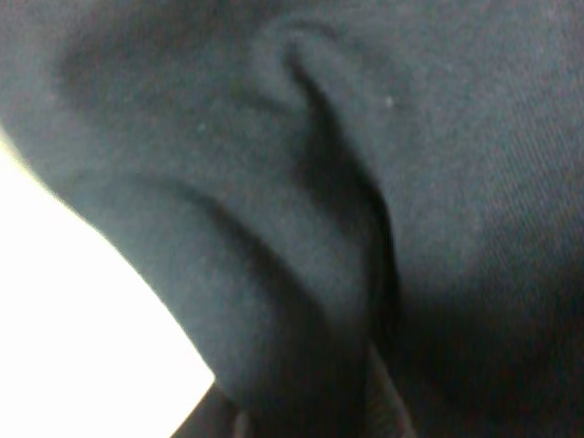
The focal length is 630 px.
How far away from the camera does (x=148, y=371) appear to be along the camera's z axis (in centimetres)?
19.1

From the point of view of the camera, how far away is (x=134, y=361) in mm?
192

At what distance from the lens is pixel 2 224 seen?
7.93 inches

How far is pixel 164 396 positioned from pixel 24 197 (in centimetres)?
7.7

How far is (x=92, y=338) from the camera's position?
0.642 ft

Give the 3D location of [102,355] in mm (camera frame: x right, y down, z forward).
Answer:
(-59, 42, 195)

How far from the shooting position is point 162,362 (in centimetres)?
18.9

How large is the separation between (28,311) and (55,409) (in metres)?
0.03

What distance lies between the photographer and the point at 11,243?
0.20m

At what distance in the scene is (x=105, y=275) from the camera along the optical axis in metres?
0.19

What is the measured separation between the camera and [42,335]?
201 millimetres

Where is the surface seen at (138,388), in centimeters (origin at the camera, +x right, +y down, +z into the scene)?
(-4.7, 5.2, 19.2)

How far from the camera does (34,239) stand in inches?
7.83

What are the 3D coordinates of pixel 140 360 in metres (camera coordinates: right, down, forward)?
(-0.046, 0.043, 0.191)

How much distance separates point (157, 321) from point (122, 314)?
0.040ft

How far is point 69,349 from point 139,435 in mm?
35

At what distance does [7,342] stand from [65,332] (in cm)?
2.2
